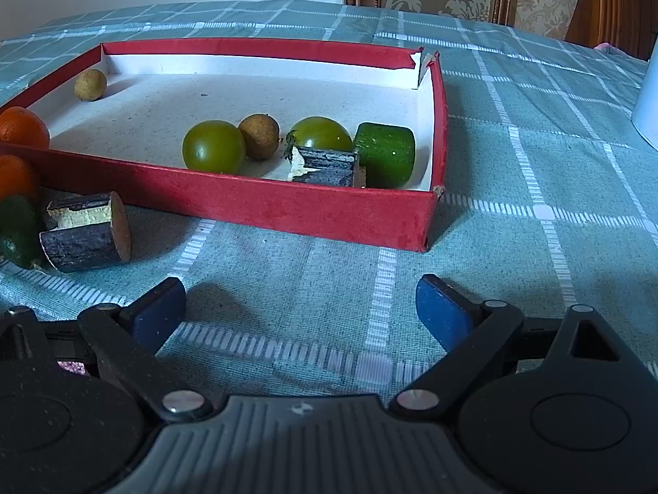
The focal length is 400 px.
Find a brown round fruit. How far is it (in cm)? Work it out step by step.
Pixel: (259, 135)
Edge pixels: (254, 114), (268, 159)
Span in pixels = √((268 - 254)² + (159 - 114)²) = 47 px
Physical span ≈ 2.8 cm
Distance from the camera = focal length · physical span / span in pixels = 400 · 2.8 / 47 = 23.8 cm
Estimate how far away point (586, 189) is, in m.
0.215
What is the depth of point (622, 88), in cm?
38.3
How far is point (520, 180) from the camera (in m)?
0.224
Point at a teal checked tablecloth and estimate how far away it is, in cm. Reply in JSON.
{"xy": [546, 164], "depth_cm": 23.9}
